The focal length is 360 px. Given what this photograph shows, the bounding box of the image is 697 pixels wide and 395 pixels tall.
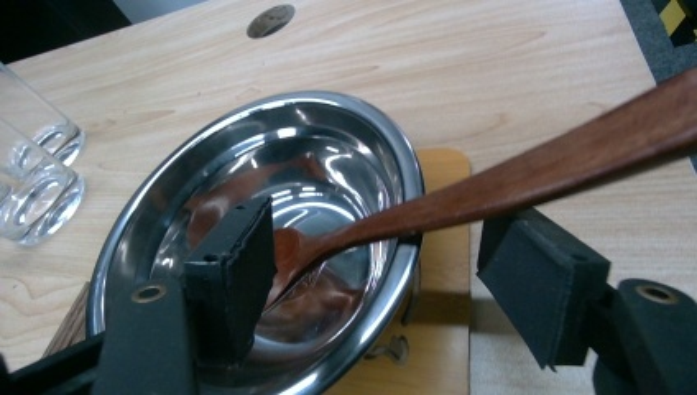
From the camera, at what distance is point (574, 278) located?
6.5 cm

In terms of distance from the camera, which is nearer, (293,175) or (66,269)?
(293,175)

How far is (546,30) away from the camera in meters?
0.20

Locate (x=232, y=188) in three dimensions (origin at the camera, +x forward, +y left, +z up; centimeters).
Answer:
(18.0, 5.8, 0.4)

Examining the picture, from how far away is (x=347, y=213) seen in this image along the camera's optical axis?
167 mm

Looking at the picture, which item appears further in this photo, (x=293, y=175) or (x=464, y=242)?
(x=293, y=175)

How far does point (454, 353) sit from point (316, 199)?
0.09m

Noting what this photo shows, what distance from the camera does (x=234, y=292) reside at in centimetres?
7.3

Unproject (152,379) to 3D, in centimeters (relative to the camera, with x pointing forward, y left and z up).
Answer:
(4.8, 2.7, -2.5)

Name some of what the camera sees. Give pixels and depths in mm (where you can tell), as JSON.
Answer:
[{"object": "steel bowl", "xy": [395, 140], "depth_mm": 128}, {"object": "brown wooden spoon", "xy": [533, 165]}, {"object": "wooden coaster", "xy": [444, 247], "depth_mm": 152}, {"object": "small dark round disc", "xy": [270, 20], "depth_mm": 328}]

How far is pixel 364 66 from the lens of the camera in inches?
9.50

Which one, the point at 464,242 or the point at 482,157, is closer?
the point at 464,242

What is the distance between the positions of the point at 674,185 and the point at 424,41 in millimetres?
157

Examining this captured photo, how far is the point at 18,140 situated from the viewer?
240mm

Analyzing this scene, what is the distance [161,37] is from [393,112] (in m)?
0.33

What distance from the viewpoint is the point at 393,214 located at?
8.8 centimetres

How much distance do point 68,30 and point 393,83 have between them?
1.65 m

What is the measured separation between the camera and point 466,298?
0.450 ft
